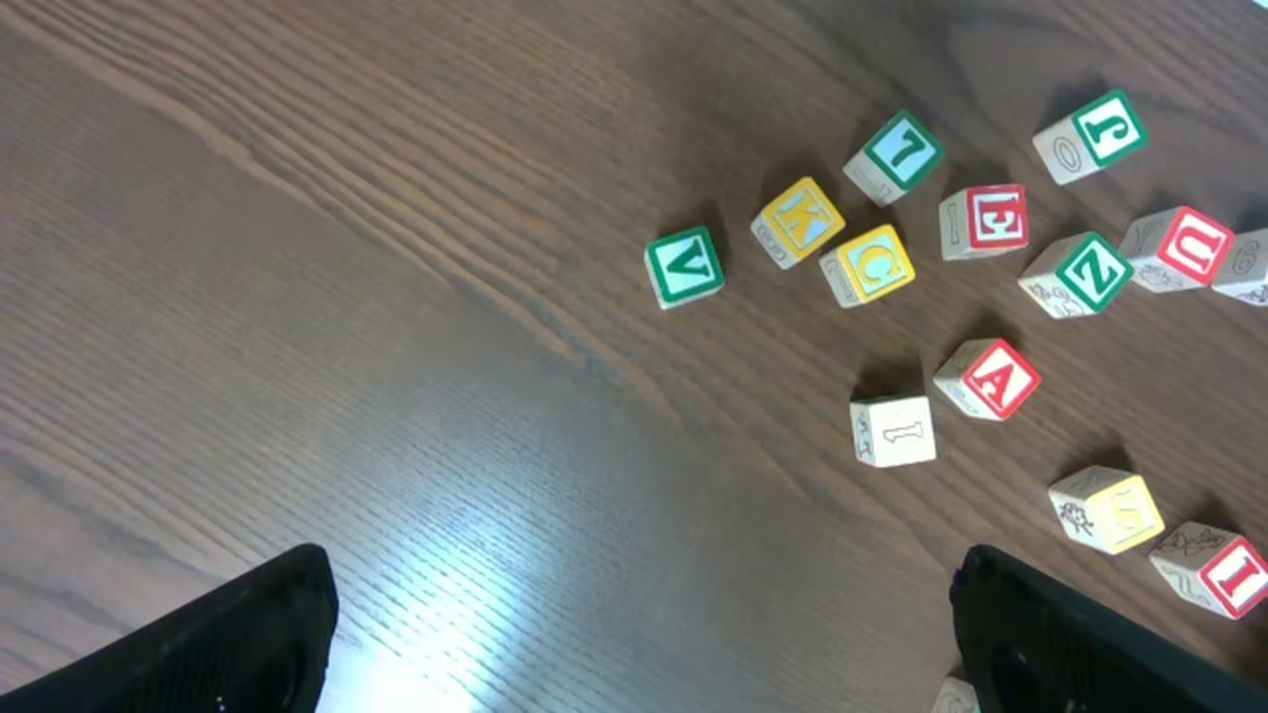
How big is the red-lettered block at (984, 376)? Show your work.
Real size: about 3.7 cm
Edge pixels: (958, 352), (1018, 407)
Apparent size = sqrt((1018 - 958)^2 + (407 - 352)^2) = 81 px
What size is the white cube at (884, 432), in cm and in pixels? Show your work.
Real size: about 3.5 cm
Edge pixels: (855, 437), (932, 426)
Apparent size = sqrt((932 - 855)^2 + (437 - 426)^2) = 78 px
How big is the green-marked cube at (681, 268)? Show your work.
Real size: about 3.3 cm
Edge pixels: (650, 279), (716, 257)
Apparent size = sqrt((716 - 650)^2 + (279 - 257)^2) = 70 px
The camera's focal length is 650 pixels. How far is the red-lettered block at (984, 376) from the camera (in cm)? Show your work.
Depth = focal length * real size / apparent size = 650 * 3.7 / 81 = 29.7 cm
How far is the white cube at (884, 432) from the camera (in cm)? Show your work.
Depth = focal length * real size / apparent size = 650 * 3.5 / 78 = 29.2 cm
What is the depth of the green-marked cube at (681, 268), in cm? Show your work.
Depth = focal length * real size / apparent size = 650 * 3.3 / 70 = 30.6 cm
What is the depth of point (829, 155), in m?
0.336
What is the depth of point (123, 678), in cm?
5.9
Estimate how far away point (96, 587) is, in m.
0.324
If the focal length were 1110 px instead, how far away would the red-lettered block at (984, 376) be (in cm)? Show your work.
Depth = focal length * real size / apparent size = 1110 * 3.7 / 81 = 50.7 cm
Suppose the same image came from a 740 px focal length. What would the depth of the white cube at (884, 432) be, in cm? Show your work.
Depth = focal length * real size / apparent size = 740 * 3.5 / 78 = 33.2 cm
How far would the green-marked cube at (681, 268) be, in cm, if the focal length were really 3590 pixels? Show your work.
Depth = focal length * real size / apparent size = 3590 * 3.3 / 70 = 169.2 cm
